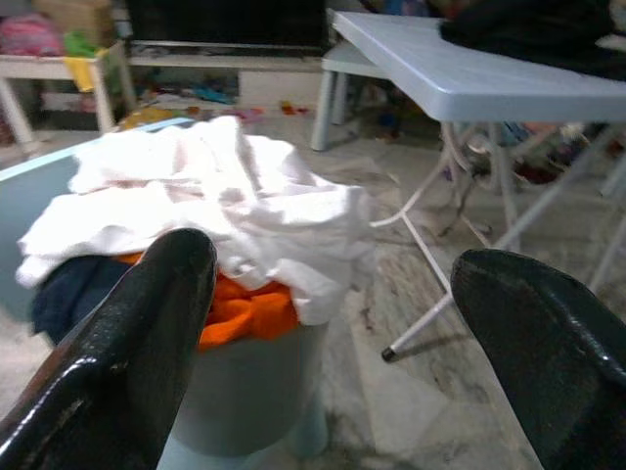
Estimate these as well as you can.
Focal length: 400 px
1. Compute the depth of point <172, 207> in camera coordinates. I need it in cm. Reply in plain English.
From where the picture was taken, point <172, 207> is about 33.7 centimetres away.
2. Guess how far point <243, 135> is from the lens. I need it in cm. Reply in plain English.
Point <243, 135> has a depth from the camera of 41.7 centimetres.
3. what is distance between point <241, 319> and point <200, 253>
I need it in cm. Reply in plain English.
A straight line from point <241, 319> to point <200, 253> would be 23.8 centimetres long.
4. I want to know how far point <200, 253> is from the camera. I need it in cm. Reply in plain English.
Looking through the camera, point <200, 253> is about 8.9 centimetres away.
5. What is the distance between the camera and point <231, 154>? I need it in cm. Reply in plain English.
Point <231, 154> lies at roughly 36.8 centimetres from the camera.
